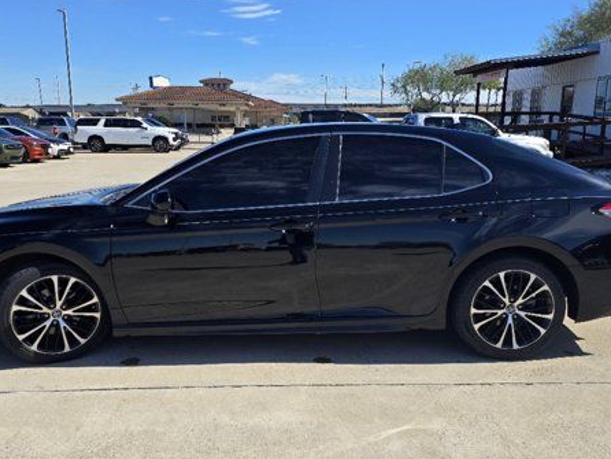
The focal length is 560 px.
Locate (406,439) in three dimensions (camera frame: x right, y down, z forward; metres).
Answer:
(0.52, 1.08, 2.88)

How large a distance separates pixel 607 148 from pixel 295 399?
1925 centimetres

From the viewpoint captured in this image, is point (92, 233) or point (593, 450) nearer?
point (593, 450)

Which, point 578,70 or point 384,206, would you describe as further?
point 578,70

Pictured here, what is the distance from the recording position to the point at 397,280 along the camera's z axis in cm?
371

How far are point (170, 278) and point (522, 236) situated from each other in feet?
7.57

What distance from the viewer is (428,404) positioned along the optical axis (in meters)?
3.23

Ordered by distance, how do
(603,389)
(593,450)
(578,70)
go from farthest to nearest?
(578,70) > (603,389) > (593,450)

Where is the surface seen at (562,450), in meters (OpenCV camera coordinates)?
(1.28, 1.10, 2.81)

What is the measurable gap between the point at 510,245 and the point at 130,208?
2.50 metres

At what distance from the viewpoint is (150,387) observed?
3.42m

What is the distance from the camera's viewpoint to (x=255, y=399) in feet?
10.8

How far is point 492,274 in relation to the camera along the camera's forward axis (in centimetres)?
376

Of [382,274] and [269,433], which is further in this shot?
[382,274]

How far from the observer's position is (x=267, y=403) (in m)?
3.23

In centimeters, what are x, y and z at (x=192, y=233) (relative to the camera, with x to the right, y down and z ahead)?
(-73, 3, 360)

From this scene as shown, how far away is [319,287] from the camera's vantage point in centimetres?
367

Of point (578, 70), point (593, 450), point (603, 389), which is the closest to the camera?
point (593, 450)

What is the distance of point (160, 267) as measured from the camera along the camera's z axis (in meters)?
3.61

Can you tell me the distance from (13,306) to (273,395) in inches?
72.5

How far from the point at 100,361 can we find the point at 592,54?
22519mm

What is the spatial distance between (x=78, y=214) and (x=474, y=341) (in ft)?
9.17

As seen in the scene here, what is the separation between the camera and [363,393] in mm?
3357
